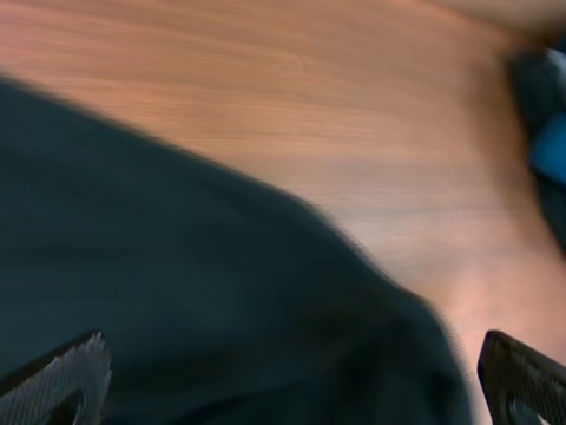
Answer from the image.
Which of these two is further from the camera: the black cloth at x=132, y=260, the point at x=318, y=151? The point at x=318, y=151 is further away.
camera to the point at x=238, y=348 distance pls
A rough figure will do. Maybe 229 mm.
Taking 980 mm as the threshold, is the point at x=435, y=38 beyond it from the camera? Nope.
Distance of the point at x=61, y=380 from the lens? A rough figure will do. About 78 mm.
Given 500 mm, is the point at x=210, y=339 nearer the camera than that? Yep.
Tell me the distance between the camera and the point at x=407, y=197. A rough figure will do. 327 mm.
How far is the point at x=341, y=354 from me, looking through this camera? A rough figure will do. Maybe 255 mm.
